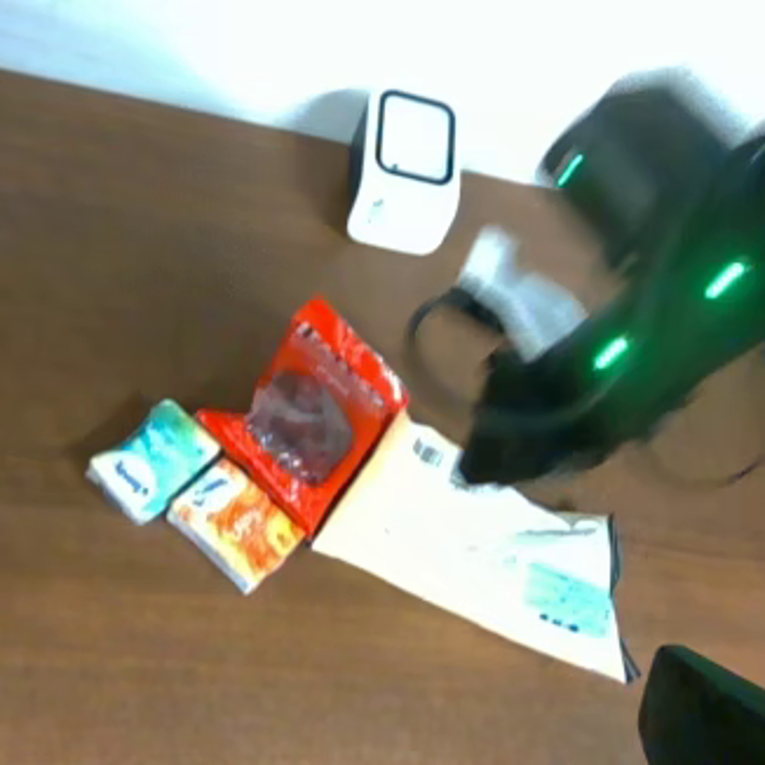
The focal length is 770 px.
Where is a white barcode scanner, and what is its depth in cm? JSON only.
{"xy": [404, 163], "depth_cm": 65.3}
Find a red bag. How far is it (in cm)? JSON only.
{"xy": [327, 402], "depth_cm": 54.2}
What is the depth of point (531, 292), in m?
0.426
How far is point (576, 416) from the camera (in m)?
0.376
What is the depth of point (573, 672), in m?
0.525
